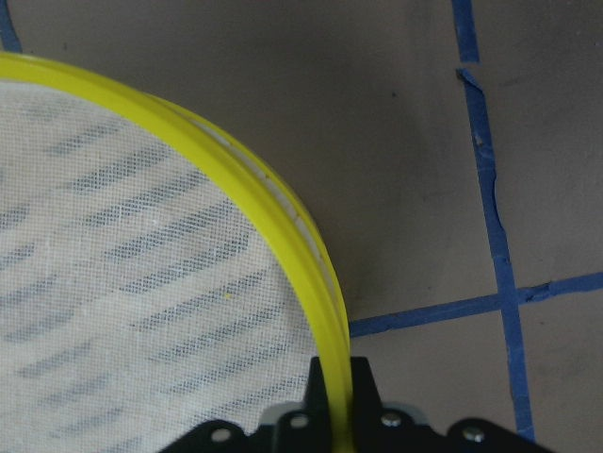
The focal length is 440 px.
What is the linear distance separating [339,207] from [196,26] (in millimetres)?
125

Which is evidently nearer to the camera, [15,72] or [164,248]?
[15,72]

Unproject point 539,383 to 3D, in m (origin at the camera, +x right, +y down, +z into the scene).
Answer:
(0.141, 0.094, 0.261)

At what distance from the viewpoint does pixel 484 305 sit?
0.255m

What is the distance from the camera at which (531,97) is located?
9.30 inches

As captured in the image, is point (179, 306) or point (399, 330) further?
point (399, 330)

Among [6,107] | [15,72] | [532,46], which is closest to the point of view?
[15,72]

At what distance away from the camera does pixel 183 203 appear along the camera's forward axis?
0.505 feet

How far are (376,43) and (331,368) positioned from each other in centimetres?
17.8

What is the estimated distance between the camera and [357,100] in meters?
0.239

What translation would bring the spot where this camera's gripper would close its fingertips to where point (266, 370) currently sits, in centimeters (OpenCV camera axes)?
(-2.6, -0.4, 0.3)

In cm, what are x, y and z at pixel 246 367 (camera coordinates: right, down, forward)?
(-2.1, 5.3, 16.5)

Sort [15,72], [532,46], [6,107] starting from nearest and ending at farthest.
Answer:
[15,72] → [6,107] → [532,46]

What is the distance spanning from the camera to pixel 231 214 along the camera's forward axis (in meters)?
0.153

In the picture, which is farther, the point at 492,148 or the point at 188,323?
the point at 492,148

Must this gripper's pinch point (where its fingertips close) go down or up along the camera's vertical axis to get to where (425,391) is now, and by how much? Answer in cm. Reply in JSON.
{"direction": "down", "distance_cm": 4.1}

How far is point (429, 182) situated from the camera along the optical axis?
0.245 m

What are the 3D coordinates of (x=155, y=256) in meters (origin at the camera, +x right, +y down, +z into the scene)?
(-0.054, 0.011, 0.160)

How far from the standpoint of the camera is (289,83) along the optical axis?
23.9 centimetres

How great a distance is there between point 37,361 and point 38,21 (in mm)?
183

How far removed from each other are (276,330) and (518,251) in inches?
6.34

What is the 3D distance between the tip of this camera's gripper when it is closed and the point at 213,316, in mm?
52

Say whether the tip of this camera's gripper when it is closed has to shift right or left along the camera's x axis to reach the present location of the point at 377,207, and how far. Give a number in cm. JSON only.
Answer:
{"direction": "right", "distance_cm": 3.0}

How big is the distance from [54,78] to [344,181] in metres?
0.156

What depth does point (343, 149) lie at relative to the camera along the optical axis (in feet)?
0.798

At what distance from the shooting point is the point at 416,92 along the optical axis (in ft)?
0.779

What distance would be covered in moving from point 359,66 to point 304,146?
0.052 m
